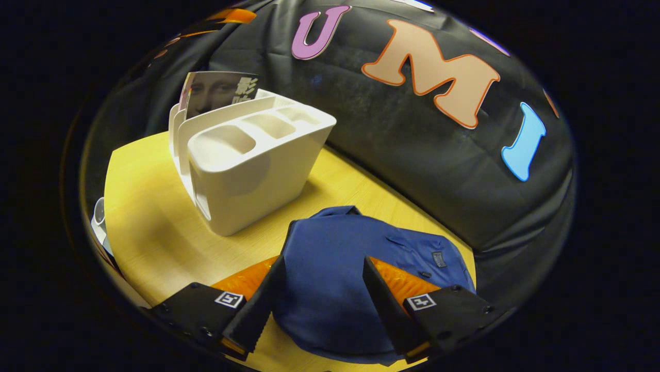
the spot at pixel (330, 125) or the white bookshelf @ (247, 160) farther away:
the spot at pixel (330, 125)
